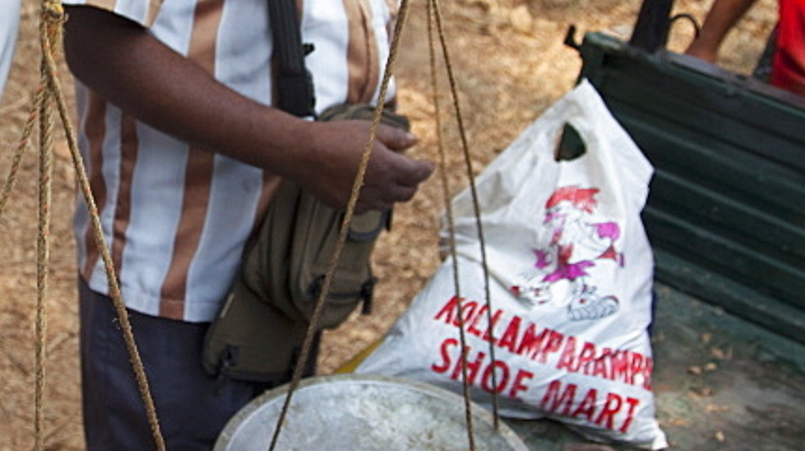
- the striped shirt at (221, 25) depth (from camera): 140 centimetres.
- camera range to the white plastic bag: 149 centimetres.
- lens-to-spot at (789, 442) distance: 151 centimetres.
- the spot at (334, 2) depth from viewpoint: 142 centimetres.
